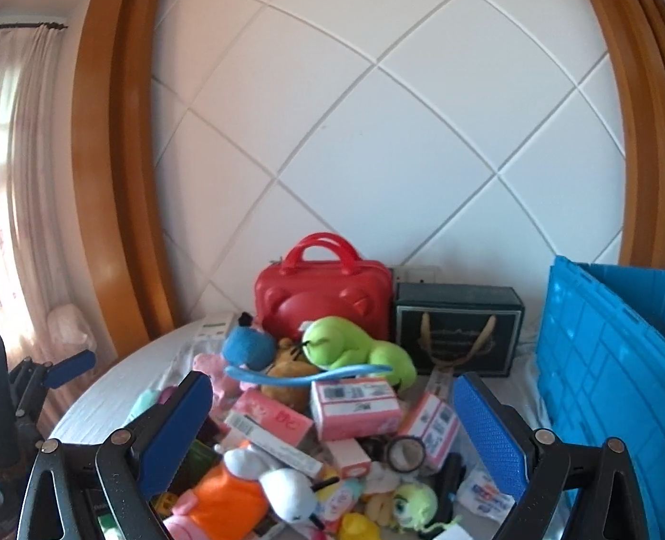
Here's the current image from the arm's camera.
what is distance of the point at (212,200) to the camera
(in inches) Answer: 33.4 in
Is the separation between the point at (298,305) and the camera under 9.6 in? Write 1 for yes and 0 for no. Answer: 0
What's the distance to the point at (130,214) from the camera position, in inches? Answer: 31.7 in
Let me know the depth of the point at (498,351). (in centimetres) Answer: 52.9 cm
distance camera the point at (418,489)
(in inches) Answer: 10.7 in
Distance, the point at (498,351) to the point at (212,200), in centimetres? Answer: 87.8 cm
